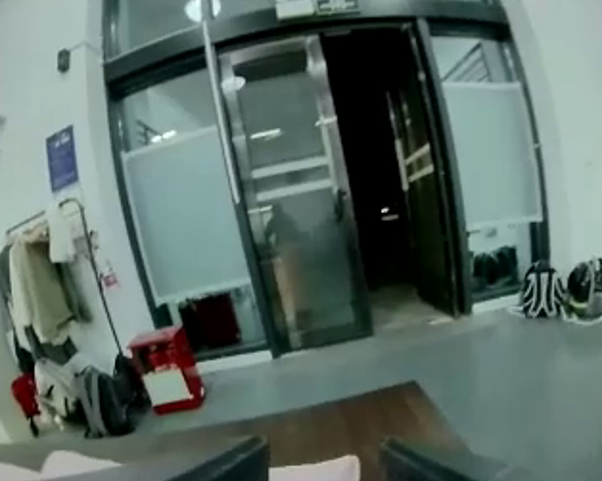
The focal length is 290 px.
(1) Estimate the camera's range to pixel (478, 135).
A) 4.10 m B) 2.17 m
Solution: B
(2) Need to know the nearer one: pixel (244, 349) or pixel (541, 349).
A) pixel (541, 349) B) pixel (244, 349)
Solution: A
(3) Which one is farther, camera-wise: pixel (290, 361) or pixel (409, 188)?
A) pixel (409, 188) B) pixel (290, 361)
Solution: A
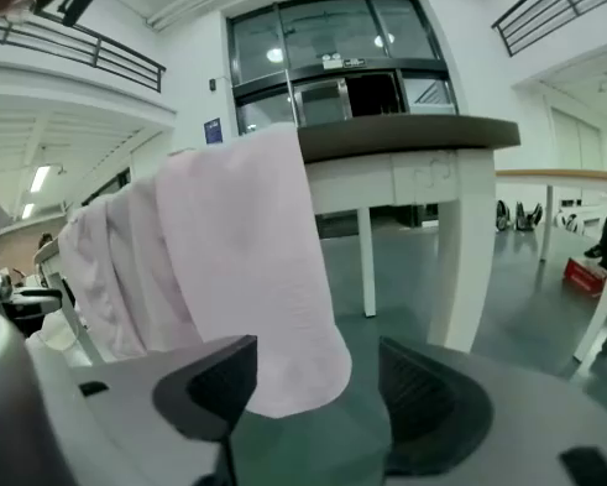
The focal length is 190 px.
(4) Estimate the camera's range to pixel (419, 147).
A) 0.08 m B) 0.13 m
Solution: B
(5) Need to know the nearer one: pixel (286, 82) or pixel (322, 207).
A) pixel (322, 207) B) pixel (286, 82)
Solution: A
(6) Which one is farther, camera-wise: pixel (411, 288) or pixel (289, 95)?
A) pixel (289, 95) B) pixel (411, 288)
Solution: A
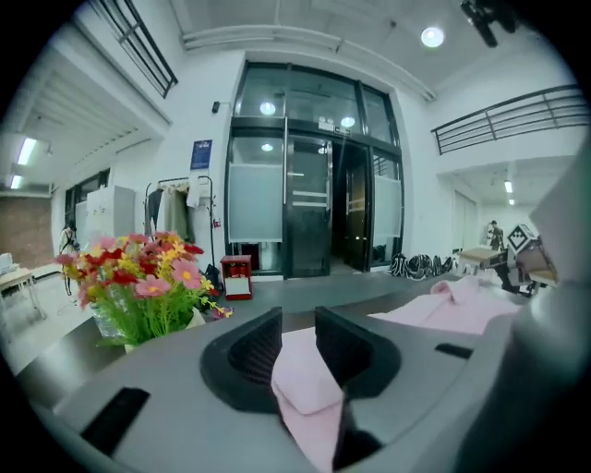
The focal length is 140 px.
(7) Estimate the camera's range to pixel (403, 173).
A) 2.50 m B) 1.21 m C) 0.58 m
Solution: A
